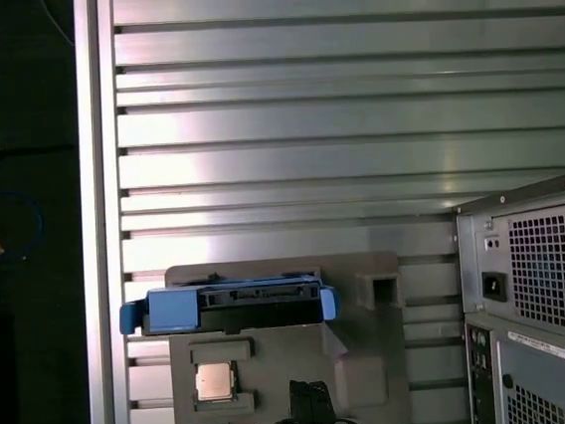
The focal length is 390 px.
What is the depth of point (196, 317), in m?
0.21
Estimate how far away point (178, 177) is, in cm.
37.2
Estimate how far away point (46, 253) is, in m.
1.17
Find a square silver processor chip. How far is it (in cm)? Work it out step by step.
Location: (213, 378)
Edges: (196, 381), (233, 381)
Span in pixels = 233 - 196 = 37 px
Real span ~ 3.3 cm
Distance = focal length * real span / span in pixels = 390 * 3.3 / 37 = 34.8 cm
